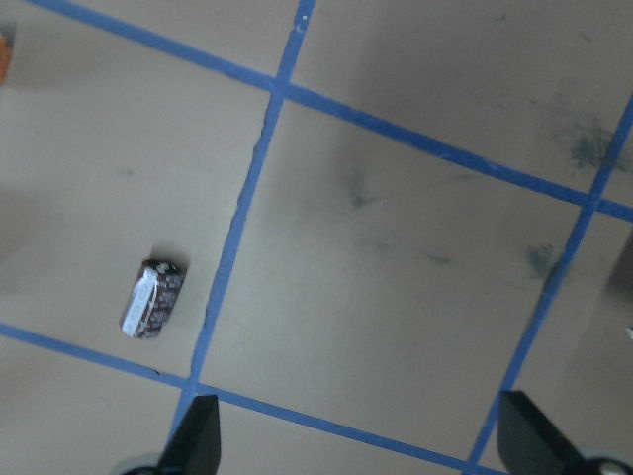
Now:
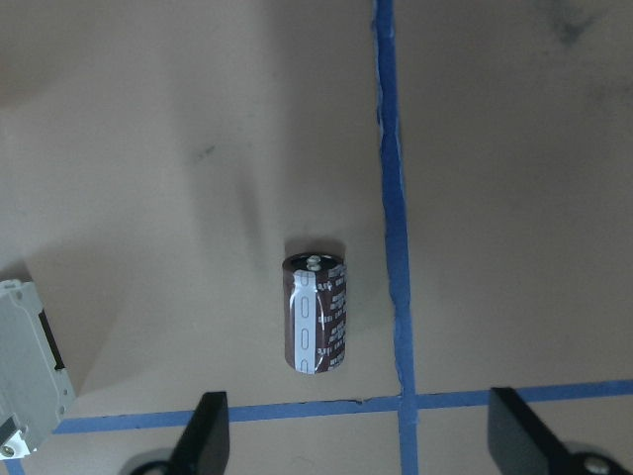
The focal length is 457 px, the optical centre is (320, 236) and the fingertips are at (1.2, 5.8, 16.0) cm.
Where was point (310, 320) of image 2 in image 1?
[143, 302]
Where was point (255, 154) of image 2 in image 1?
[157, 187]
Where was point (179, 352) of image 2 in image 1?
[50, 290]
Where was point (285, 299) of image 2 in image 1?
[134, 282]
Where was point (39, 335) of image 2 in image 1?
out of view
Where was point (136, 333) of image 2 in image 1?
[27, 266]
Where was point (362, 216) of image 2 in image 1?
[207, 252]
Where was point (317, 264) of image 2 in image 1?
[164, 269]
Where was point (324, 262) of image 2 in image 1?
[169, 270]
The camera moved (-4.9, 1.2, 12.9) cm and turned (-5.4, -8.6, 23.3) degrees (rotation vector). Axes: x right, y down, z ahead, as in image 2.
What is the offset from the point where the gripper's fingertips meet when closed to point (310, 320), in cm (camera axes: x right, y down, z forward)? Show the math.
Same point in image 1: (143, 302)
Lens distortion: small
Without the rotation = (143, 302) rotated by (5.4, 8.6, -23.3) degrees = (248, 305)
Disparity in x = 248 − 310 = -62 px
Pixels from centre = 248 − 320 = -72 px
Depth = (focal length × move right − pixels from centre × move ahead) / disparity = (457 × (-4.9) − (-72) × 12.9) / (-62) = (-2239.3 − (-928.8)) / (-62) = -1310.5 / (-62) = 21.1 cm
Right of the camera = (x − centre x) × depth / focal length = (310 − 320) × 21.1 / 457 = -0.5 cm
Down from the camera = (y − centre y) × depth / focal length = (320 − 236) × 21.1 / 457 = 3.9 cm
Offset = (right, down, depth) − fingertips = (-0.5, 3.9, 21.1) − (1.2, 5.8, 16.0) = (-1.7, -1.9, 5.1) cm
Is that point where the fingertips would close? no
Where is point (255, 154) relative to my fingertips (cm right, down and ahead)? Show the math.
Same point in image 1: (157, 187)
Lens distortion: small
Without the rotation = (157, 187) rotated by (5.4, 8.6, -23.3) degrees = (214, 200)
Disparity in y = 200 − 154 = 46 px
Pixels from centre = 200 − 236 = -36 px
Depth = (focal length × move down − pixels from centre × move ahead) / disparity = (457 × 1.2 − (-36) × 12.9) / 46 = (548.4 − (-464.4)) / 46 = 1012.8 / 46 = 22.0 cm
Right of the camera = (x − centre x) × depth / focal length = (255 − 320) × 22.0 / 457 = -3.1 cm
Down from the camera = (y − centre y) × depth / focal length = (154 − 236) × 22.0 / 457 = -3.9 cm
Offset = (right, down, depth) − fingertips = (-3.1, -3.9, 22.0) − (1.2, 5.8, 16.0) = (-4.3, -9.7, 6.0) cm
Is that point where the fingertips would close? no
